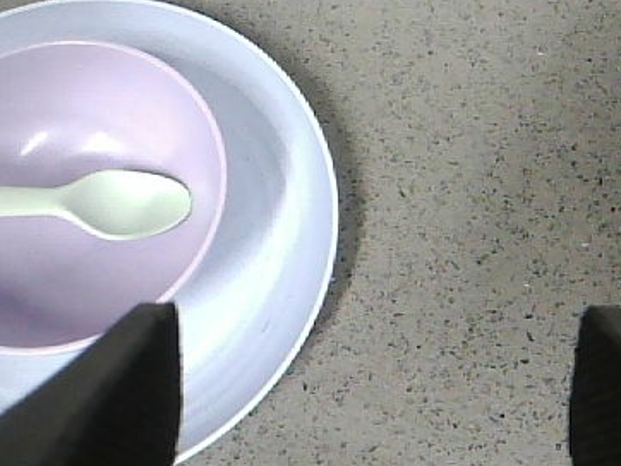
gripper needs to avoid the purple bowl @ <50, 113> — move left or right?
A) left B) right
B)
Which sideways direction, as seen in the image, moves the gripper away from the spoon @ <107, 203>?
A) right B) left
A)
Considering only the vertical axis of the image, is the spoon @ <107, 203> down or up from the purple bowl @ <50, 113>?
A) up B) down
B)
